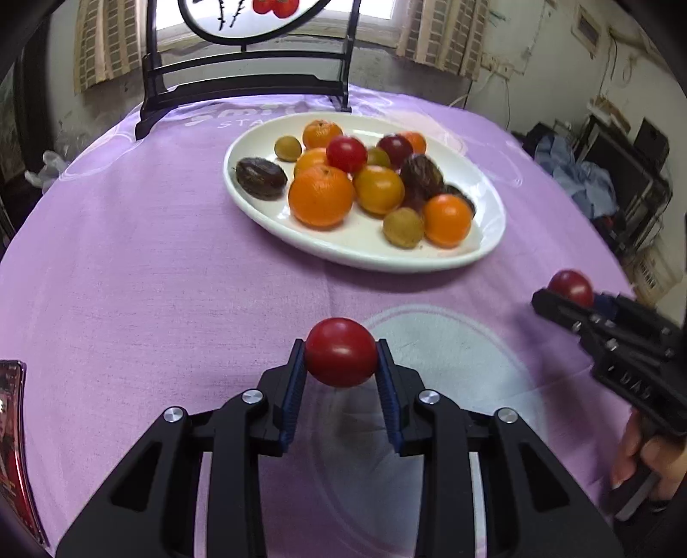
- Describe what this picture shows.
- A black gripper holds a small round red fruit over a cloth-covered table, with a plate of mixed fruit behind it and a second, hand-held gripper on the right holding another red fruit.
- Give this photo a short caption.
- Two grippers holding red fruit near a plate
- Estimate the real-world distance between the spot at (440, 319) and the spot at (273, 424). I need it in inches.
- 5.1 inches.
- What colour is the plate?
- White
- Is distance camera to the spot at (273, 424) smaller than 5 inches?
- Yes.
